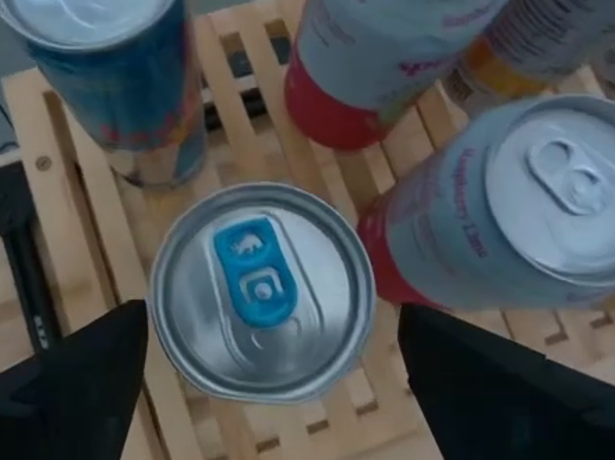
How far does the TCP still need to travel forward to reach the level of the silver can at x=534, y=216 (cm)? 2.4
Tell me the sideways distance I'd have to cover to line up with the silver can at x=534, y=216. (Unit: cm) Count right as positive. 7.2
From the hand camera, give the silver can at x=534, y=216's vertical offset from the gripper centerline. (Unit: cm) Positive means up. 2.1
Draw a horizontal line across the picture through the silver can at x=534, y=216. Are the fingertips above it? no
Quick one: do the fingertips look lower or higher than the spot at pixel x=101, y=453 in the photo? higher
